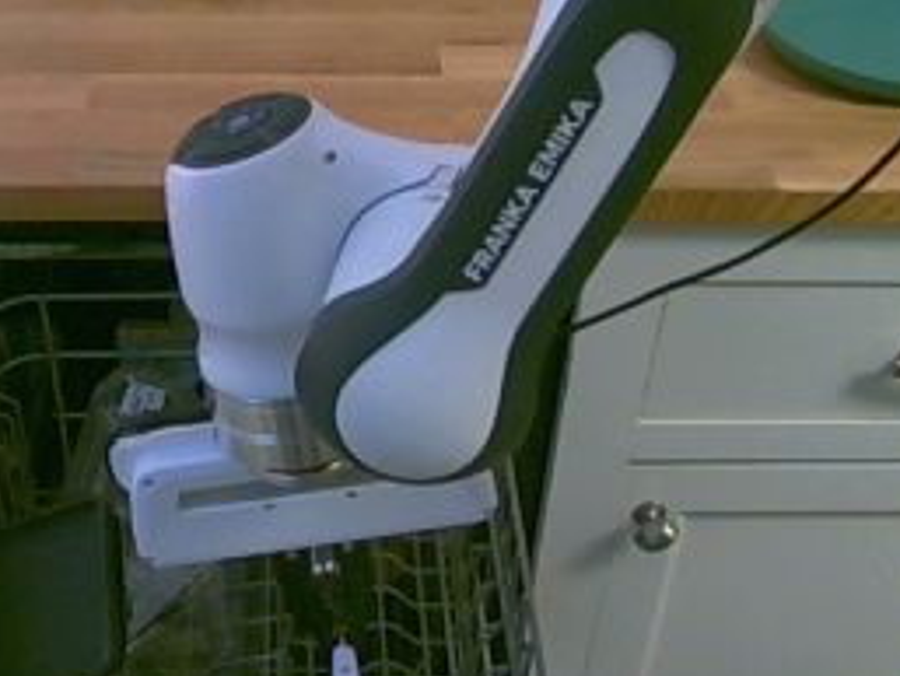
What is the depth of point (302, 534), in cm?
76.3
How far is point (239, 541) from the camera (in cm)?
76.5
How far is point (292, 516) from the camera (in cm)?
75.6
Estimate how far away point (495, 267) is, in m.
0.53
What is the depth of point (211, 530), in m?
0.76
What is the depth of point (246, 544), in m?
0.77
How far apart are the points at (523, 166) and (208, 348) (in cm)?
22.3
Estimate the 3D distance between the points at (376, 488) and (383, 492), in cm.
0.5
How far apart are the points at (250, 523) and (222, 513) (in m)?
0.02
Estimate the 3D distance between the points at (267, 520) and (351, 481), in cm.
5.1
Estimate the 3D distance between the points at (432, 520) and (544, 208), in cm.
28.1
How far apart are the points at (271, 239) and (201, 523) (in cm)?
19.5
